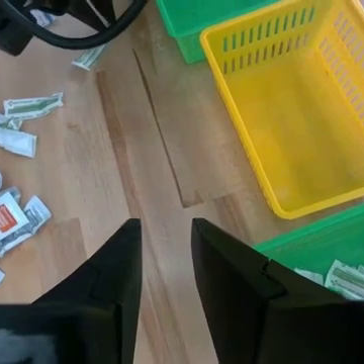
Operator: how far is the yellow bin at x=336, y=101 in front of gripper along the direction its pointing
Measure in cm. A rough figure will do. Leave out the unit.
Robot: 18
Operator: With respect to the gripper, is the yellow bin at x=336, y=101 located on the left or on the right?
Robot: right
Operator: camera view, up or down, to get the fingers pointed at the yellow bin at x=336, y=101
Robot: up
